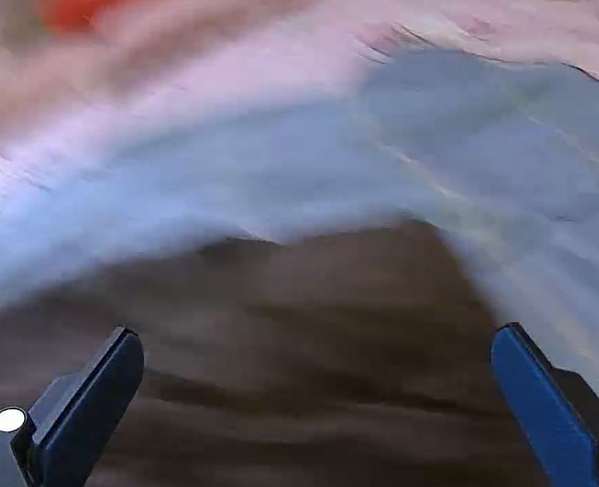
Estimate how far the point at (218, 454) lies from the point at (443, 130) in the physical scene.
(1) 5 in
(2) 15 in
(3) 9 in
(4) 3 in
2
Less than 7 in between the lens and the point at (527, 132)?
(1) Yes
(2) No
2
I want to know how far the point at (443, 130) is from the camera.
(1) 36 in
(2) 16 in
2
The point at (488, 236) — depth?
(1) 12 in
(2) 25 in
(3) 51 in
1
